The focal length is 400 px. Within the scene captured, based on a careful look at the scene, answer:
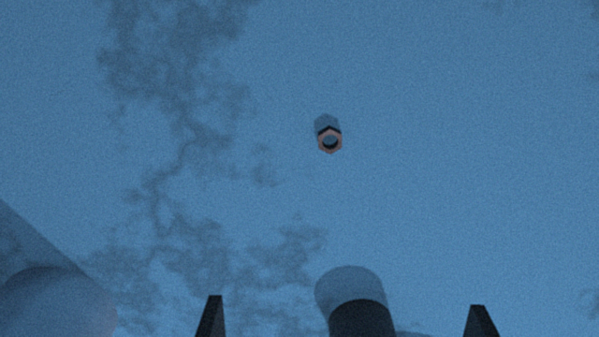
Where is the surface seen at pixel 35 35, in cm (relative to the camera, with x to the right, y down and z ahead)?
(-13.0, -6.5, 19.8)

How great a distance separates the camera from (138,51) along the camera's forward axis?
0.202 meters

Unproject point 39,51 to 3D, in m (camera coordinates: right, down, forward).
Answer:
(-0.130, -0.058, 0.202)

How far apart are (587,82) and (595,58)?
0.49 inches

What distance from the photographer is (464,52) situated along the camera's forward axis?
203 mm

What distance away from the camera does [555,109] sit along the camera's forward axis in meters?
0.217

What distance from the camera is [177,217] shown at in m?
0.247

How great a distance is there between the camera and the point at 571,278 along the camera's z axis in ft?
0.889

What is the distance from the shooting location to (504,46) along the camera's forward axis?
0.662ft

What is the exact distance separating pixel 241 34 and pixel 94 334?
0.671 ft

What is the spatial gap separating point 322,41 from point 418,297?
0.184 m

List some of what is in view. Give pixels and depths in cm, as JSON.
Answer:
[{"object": "nut", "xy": [333, 146], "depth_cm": 22.2}]

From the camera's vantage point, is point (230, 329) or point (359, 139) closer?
point (359, 139)

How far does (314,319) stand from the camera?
28.7cm

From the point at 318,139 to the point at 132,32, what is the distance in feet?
0.352

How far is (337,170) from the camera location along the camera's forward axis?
233mm

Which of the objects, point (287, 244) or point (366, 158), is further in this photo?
point (287, 244)

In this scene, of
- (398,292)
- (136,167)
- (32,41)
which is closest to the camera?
(32,41)
